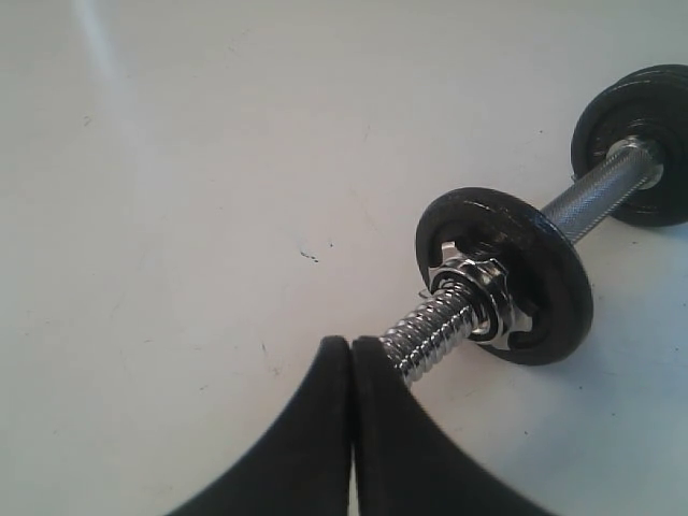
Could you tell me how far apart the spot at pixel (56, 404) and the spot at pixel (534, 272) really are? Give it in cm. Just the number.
22.8
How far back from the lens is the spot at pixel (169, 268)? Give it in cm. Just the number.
31.8
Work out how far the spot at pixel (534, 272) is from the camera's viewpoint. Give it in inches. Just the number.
8.7
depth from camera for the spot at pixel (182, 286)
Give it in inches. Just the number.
12.1
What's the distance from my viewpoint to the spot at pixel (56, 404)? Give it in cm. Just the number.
25.4
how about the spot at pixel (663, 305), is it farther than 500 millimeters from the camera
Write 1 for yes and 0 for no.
0
